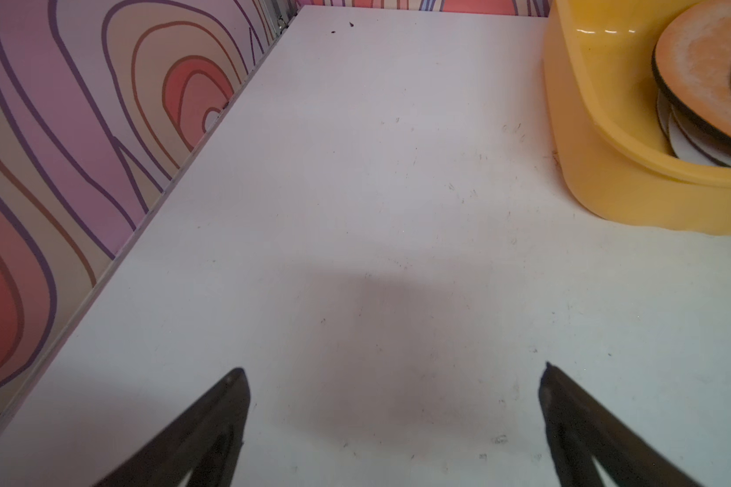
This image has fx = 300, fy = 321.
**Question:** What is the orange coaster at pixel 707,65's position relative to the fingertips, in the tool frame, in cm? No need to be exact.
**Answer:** 25 centimetres right, then 9 centimetres up, then 20 centimetres forward

